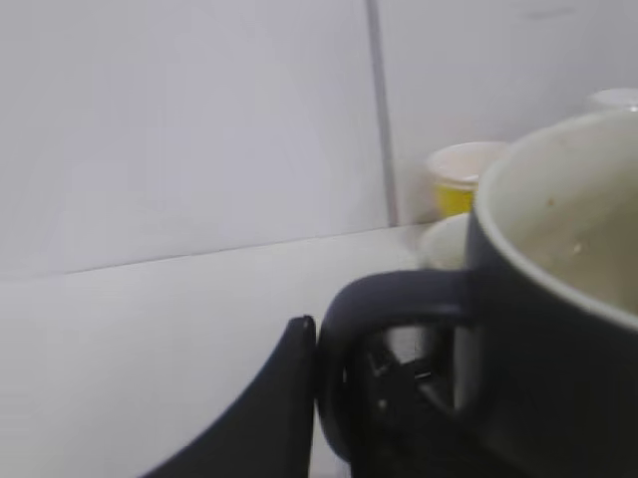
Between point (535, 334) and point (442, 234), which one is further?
point (442, 234)

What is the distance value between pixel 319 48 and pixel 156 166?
6.46 inches

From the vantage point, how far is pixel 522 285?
0.235 ft

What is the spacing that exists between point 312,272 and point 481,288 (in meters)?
0.32

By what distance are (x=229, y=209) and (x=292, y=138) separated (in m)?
0.09

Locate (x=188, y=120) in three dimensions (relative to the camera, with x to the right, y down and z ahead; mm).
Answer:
(-104, -81, 393)

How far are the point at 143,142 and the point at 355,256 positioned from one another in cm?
19.7

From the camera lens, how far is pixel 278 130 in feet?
1.32

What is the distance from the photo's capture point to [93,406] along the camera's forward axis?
11.56 inches

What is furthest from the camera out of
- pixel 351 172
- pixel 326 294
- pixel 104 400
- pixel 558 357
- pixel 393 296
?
pixel 351 172

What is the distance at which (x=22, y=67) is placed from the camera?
0.36 m

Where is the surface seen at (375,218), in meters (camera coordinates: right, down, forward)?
(0.051, -0.003, 0.447)

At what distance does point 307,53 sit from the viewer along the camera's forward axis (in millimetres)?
378

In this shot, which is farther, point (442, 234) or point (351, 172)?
point (351, 172)

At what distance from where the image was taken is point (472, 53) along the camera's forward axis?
39.1cm

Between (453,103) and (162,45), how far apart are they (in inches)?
9.15

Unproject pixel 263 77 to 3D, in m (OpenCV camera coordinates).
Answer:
(-0.043, -0.113, 0.383)

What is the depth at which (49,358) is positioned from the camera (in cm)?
33.9

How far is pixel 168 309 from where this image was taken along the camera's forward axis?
374 millimetres

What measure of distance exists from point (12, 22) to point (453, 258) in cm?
34.3

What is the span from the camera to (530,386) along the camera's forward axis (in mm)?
77

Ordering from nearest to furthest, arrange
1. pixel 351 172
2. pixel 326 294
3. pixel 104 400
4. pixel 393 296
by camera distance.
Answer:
pixel 393 296, pixel 104 400, pixel 326 294, pixel 351 172

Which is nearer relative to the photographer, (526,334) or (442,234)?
(526,334)
